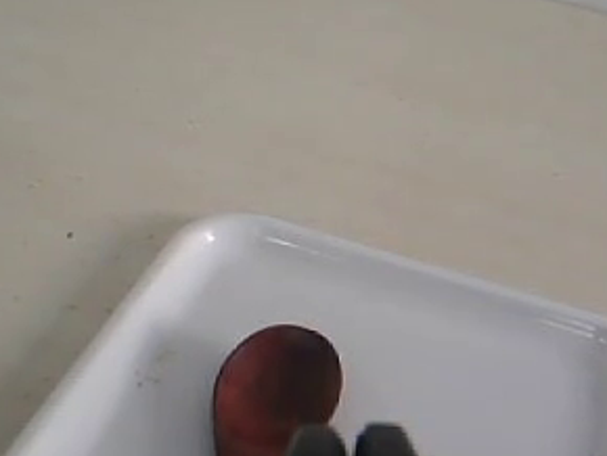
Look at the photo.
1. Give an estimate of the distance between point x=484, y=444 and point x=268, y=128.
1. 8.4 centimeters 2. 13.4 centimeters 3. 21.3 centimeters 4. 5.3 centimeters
3
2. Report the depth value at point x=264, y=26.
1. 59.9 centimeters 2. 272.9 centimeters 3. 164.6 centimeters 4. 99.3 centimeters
1
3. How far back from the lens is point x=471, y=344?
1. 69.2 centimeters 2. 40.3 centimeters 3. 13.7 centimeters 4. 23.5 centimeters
2
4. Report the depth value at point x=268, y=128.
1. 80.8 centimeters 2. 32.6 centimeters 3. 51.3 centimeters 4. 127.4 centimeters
3
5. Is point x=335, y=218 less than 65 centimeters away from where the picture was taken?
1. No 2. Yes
2
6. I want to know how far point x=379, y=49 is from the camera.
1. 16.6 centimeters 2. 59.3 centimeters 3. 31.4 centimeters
2
